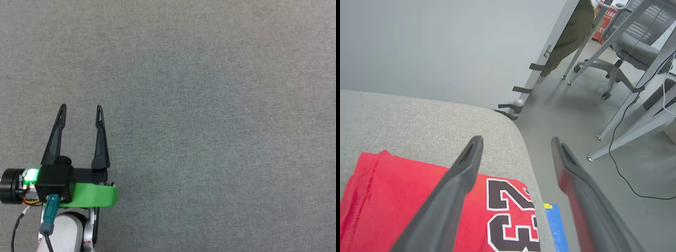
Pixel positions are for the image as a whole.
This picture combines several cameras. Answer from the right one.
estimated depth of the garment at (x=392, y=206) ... 6.9 inches
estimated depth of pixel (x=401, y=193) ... 7.3 inches
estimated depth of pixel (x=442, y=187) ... 2.8 inches
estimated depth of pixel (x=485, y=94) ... 23.4 inches
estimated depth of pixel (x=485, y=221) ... 8.3 inches
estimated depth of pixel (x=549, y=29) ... 17.8 inches
